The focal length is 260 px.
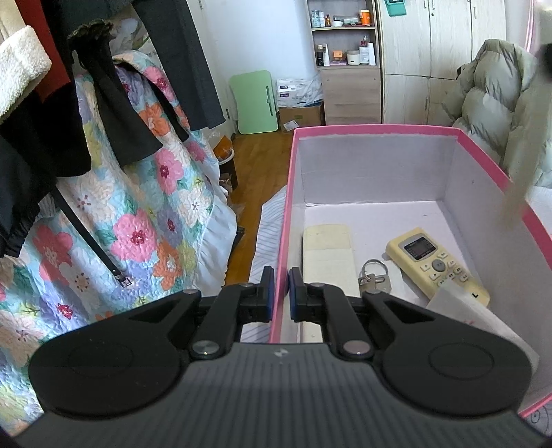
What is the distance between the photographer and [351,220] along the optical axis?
0.310 meters

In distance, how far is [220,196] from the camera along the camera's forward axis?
114.4 cm

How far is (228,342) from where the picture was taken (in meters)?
0.062

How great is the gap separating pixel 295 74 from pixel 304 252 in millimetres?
2130

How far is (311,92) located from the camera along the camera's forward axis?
1936 mm

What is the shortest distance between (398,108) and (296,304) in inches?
80.85

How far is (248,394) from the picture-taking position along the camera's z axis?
0.146 ft

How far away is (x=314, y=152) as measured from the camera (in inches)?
11.36

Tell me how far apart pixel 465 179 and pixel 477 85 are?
3.200ft

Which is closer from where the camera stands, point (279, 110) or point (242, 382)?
point (242, 382)

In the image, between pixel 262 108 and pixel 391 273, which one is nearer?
pixel 391 273

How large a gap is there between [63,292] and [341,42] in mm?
2206

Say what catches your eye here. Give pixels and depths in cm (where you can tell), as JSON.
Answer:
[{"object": "floral quilt", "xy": [131, 221], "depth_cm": 62.1}, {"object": "green board", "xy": [255, 102], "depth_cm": 220.4}, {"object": "padded grey jacket", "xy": [500, 114]}, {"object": "cream flat remote", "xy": [328, 255], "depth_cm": 25.3}, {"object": "white block", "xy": [483, 321]}, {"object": "screen", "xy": [419, 248], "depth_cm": 23.8}]

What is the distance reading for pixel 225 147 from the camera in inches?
59.72

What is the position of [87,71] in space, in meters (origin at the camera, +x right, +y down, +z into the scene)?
(-0.578, -0.429, 0.530)

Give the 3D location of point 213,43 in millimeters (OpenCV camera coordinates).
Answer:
(-570, -1483, 1851)

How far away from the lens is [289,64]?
1.941 metres

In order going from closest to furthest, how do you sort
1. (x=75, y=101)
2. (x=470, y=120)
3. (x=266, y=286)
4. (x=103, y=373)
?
(x=103, y=373) → (x=266, y=286) → (x=75, y=101) → (x=470, y=120)
